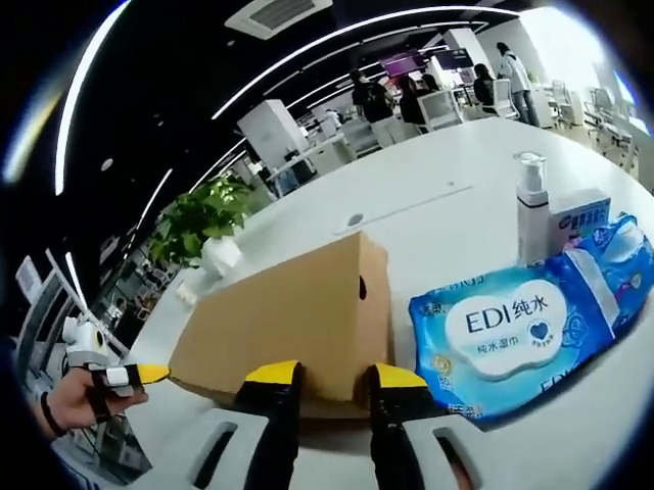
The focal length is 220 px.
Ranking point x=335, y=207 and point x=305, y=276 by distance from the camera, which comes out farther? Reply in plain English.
Point x=335, y=207 is further.

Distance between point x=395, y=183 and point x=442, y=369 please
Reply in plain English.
It comes to 46.1 centimeters.

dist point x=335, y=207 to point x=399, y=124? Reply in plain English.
I get 242.5 centimeters.

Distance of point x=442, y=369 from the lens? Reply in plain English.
That's 12.4 centimeters.

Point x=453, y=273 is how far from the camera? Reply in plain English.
It's roughly 22.5 centimeters from the lens.

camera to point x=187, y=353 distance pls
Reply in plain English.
It's roughly 19.9 centimeters from the lens.

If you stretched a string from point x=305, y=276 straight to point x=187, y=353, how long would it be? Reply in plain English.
Looks like 18.4 centimeters.

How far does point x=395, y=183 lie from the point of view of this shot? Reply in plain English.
49.0 centimeters.

